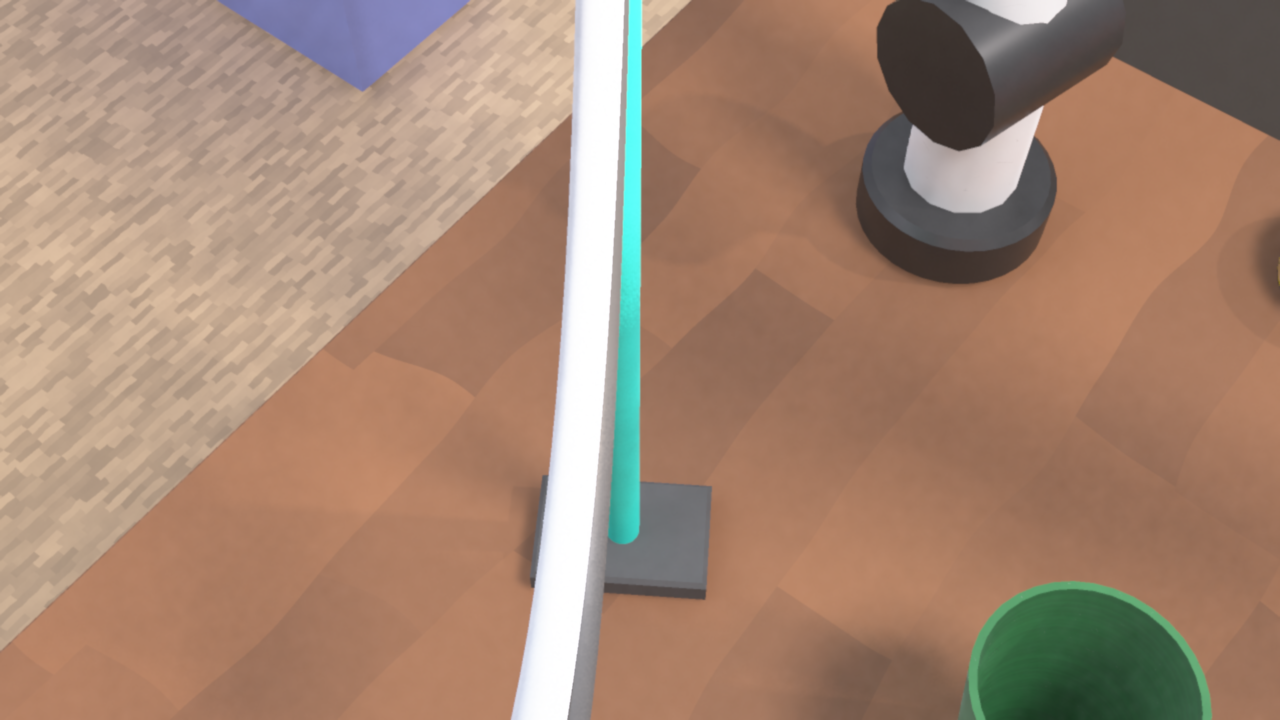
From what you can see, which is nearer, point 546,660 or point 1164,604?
point 546,660

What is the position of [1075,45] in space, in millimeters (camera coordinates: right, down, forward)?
(186, -134, 634)

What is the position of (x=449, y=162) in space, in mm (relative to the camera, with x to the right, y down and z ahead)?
(-215, -222, 1674)

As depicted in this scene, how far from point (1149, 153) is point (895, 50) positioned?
20.4 centimetres

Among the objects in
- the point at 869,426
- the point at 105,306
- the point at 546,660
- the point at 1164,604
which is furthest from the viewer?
the point at 105,306

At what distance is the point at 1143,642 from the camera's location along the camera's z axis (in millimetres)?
534

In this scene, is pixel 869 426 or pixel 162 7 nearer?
pixel 869 426

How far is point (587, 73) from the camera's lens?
13.57 inches

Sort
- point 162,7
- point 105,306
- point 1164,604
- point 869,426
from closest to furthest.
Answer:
point 1164,604 < point 869,426 < point 105,306 < point 162,7

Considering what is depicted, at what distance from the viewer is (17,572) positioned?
1403mm

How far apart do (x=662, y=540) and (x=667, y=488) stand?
2.6 cm

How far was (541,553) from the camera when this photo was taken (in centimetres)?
33.8

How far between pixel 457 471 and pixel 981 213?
280mm

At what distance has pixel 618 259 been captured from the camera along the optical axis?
39.0 centimetres

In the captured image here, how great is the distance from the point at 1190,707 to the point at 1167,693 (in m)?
0.016

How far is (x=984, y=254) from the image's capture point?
2.349ft

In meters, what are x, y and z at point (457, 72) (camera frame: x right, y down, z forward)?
(-0.215, -0.338, 1.748)

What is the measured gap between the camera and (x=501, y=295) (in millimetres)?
736

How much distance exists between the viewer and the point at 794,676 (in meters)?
0.630

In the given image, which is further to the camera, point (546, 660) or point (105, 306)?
point (105, 306)

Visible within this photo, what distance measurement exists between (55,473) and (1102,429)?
1102 mm

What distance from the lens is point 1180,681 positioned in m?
0.521

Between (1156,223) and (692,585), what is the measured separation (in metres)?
0.319
